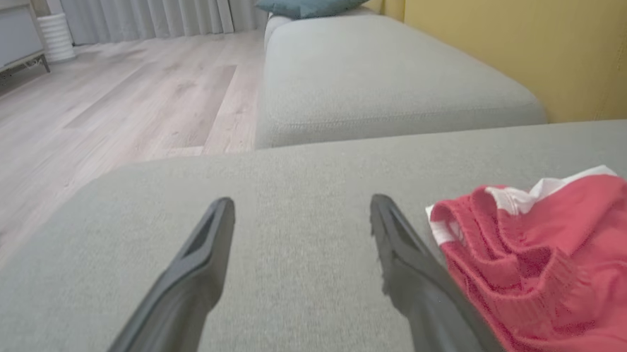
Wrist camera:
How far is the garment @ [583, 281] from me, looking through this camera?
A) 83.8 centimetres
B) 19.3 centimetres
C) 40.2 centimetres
B)

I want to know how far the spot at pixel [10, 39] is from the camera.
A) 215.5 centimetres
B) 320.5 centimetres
A)

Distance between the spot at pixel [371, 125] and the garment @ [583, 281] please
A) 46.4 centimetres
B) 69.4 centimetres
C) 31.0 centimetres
A)

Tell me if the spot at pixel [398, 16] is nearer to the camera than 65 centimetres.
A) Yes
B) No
B)

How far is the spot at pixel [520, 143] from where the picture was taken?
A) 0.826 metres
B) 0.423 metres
B)

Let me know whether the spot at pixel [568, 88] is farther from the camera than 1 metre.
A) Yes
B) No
B)

